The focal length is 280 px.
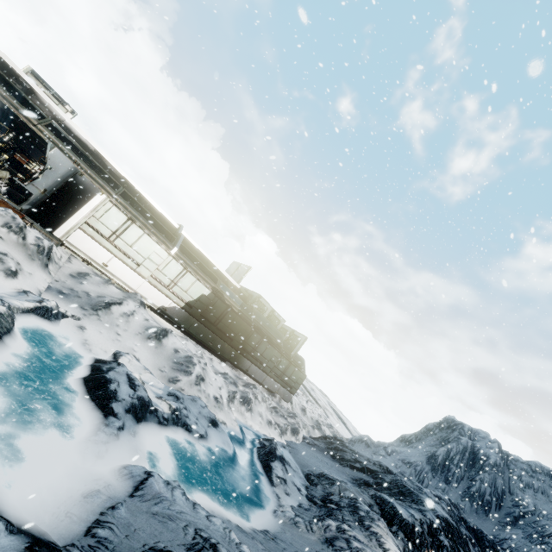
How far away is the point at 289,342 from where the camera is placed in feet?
73.6

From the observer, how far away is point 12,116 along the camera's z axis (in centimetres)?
1527

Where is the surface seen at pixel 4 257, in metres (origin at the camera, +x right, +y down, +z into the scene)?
(-7.31, -0.50, 7.43)

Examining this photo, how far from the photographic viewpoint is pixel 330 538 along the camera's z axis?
21.3 feet

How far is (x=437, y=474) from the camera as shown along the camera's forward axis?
2556 centimetres

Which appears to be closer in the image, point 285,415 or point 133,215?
point 133,215

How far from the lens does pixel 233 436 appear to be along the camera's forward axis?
1002cm

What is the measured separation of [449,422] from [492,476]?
24.6 feet

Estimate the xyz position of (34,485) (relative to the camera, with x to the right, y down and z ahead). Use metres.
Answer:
(-2.92, 2.53, 3.34)

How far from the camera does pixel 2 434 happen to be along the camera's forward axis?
3.69 metres

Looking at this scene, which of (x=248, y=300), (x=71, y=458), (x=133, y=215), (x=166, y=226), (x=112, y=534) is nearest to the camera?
(x=112, y=534)

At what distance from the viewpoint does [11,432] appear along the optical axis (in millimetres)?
3805

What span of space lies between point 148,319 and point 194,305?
4480 millimetres

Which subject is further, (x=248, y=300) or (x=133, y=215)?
(x=248, y=300)

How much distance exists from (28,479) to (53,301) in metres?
5.60

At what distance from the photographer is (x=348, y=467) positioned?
49.5ft

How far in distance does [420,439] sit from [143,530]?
122 feet

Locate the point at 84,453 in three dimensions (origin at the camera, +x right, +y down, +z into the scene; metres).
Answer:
(-2.93, 2.71, 4.21)

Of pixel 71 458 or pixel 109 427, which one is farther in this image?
pixel 109 427

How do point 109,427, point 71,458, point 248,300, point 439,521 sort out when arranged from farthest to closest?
point 248,300
point 439,521
point 109,427
point 71,458

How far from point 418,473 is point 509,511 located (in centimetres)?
676

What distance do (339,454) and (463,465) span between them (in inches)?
714

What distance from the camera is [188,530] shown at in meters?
3.72
